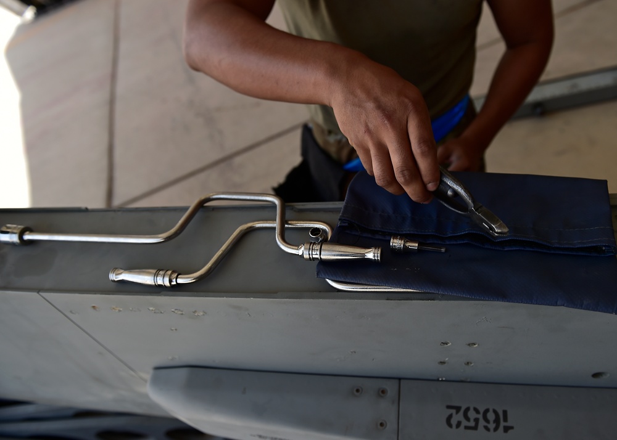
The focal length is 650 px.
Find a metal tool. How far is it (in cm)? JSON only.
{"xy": [469, 205], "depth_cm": 73.3}
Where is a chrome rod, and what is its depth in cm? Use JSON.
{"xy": [209, 267], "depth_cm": 80.9}
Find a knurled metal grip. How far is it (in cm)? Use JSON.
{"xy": [339, 252], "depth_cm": 73.7}
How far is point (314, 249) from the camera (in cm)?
74.5
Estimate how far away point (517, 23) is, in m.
1.064
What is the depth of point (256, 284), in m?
0.794
